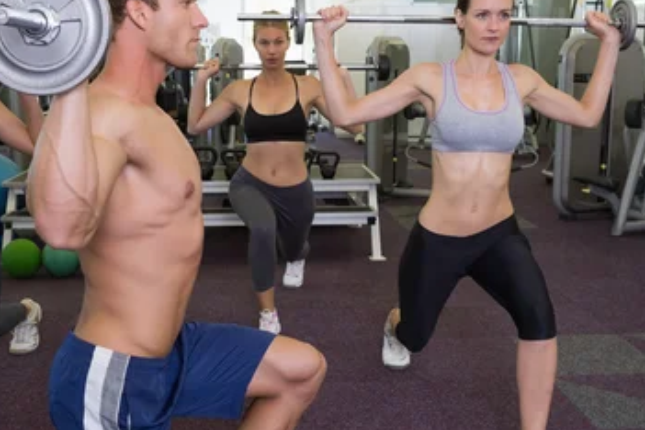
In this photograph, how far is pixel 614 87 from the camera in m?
5.79

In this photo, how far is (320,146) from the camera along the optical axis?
11.1 meters

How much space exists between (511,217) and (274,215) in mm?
1242

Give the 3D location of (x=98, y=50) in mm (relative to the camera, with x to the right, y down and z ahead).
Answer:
(-278, -204, 1046)

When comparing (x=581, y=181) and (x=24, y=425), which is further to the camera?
(x=581, y=181)

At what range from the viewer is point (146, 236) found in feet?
4.31

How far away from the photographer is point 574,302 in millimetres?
3873

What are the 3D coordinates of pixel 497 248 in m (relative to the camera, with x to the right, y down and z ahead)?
(0.43, 0.09, 2.14)

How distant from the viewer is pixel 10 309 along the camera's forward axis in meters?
2.76

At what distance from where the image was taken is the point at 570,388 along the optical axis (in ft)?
9.20

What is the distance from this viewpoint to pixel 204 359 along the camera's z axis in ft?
4.90

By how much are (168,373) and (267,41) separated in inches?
78.1

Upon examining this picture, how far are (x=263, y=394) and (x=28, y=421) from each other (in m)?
1.21

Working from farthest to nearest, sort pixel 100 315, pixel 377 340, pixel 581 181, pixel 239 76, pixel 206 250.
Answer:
pixel 239 76, pixel 581 181, pixel 206 250, pixel 377 340, pixel 100 315

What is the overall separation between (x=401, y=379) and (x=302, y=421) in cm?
49

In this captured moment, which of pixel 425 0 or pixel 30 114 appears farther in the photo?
pixel 425 0

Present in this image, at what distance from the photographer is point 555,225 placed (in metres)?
5.70

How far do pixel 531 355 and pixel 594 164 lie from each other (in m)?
4.24

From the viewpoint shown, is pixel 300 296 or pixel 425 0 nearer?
pixel 300 296

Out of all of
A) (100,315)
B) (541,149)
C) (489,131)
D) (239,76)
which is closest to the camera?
(100,315)

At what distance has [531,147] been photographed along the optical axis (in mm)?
7814

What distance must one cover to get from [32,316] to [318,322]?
1156 mm

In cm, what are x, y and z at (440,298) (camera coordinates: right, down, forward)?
(31, 22, 227)
